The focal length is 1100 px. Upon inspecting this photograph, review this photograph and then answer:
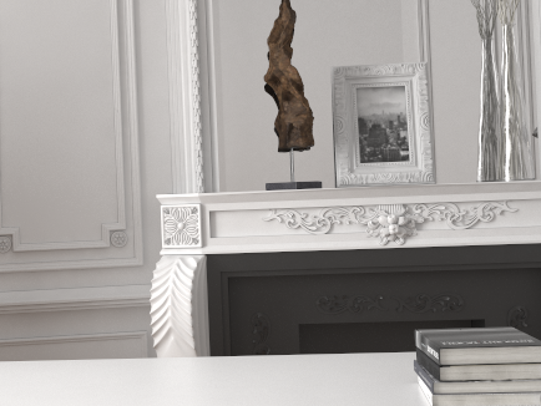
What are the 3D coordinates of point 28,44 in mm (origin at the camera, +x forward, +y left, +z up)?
(3883, 870, 572)

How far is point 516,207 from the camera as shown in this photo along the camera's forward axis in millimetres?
3612

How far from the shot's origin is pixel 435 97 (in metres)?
3.98

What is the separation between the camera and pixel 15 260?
3871mm

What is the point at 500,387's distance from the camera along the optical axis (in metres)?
2.00

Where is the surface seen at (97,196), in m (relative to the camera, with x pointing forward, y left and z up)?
(3.95, 0.62, 0.02)

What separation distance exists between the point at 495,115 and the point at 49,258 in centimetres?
166

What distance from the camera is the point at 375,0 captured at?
397 centimetres

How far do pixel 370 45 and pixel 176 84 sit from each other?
71 cm

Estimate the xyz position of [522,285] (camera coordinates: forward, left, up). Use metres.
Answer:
(3.73, -0.82, -0.27)

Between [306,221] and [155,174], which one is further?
[155,174]

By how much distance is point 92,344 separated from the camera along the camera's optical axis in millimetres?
3939

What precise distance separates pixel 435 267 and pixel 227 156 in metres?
0.86

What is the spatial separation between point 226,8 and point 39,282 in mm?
1197

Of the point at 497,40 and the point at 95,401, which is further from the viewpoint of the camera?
the point at 497,40

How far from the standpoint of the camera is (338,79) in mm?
3950

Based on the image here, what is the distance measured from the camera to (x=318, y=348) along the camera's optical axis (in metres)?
3.98

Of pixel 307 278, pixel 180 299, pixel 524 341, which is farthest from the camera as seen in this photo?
pixel 307 278

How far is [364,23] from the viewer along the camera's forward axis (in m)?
3.97

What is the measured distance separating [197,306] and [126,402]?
55.8 inches

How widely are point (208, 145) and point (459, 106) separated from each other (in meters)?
0.89

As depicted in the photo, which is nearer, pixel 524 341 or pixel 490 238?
pixel 524 341

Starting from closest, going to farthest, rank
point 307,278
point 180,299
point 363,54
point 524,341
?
point 524,341
point 180,299
point 307,278
point 363,54
